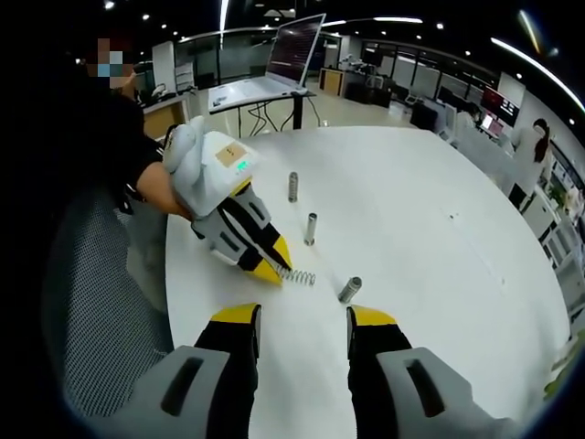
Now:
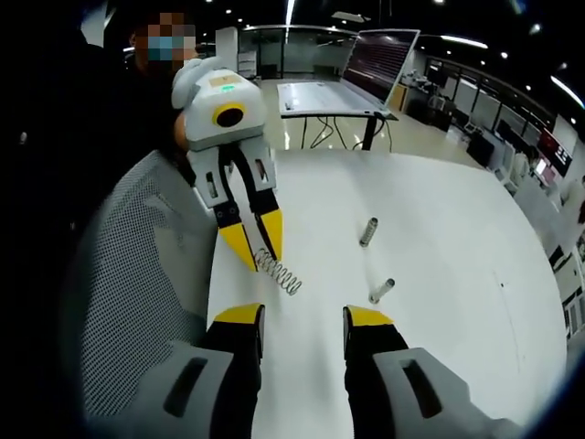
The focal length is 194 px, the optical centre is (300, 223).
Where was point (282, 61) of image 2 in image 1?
[219, 68]
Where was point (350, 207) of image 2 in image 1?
[279, 175]
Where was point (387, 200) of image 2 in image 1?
[314, 164]
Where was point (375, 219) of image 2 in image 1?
[294, 173]
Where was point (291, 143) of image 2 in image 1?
hidden
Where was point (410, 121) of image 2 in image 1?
[349, 103]
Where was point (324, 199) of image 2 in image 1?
[255, 174]
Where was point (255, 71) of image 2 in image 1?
[193, 82]
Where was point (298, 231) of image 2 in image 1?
hidden
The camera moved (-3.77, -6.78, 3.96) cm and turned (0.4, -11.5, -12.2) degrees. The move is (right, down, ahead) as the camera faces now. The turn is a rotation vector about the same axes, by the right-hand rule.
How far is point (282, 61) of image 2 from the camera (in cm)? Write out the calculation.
Match in image 1: (219, 68)
Lens distortion: too large to triangulate
Depth: about 425.5 cm
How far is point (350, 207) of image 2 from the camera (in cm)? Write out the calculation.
Match in image 1: (279, 175)
Lens distortion: small
Without the rotation = (279, 175) rotated by (-0.4, 11.5, 12.2) degrees = (328, 177)
Shift in y = 177 - 207 = -30 px
Pixels from centre = 177 - 223 = -46 px
Depth = (focal length * move down - pixels from centre * move ahead) / shift = (194 * (-6.78) - (-46) * 3.96) / (-30) = (-1315.32 - (-182.16)) / (-30) = -1133.16 / (-30) = 37.8 cm
